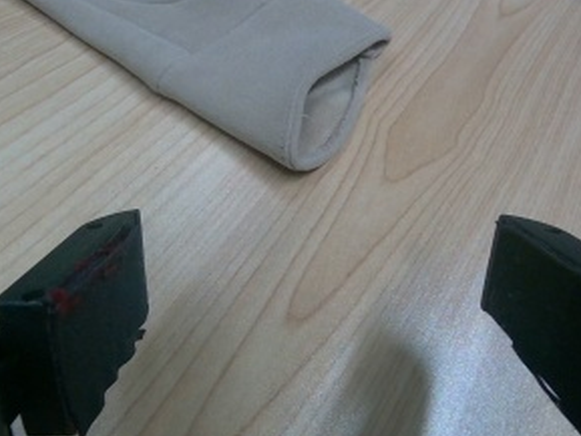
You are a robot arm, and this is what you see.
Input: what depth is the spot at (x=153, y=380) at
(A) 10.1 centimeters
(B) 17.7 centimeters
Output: (A)
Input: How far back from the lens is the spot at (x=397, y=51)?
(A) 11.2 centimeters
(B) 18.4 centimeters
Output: (B)
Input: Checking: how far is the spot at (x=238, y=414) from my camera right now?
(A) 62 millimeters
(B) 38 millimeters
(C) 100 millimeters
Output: (C)
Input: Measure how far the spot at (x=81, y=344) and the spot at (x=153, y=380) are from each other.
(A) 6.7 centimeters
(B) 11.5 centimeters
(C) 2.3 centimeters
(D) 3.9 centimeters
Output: (D)
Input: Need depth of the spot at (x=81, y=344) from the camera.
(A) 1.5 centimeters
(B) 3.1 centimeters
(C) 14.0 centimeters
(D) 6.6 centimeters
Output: (D)
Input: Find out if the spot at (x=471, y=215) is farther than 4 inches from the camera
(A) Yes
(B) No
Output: (A)
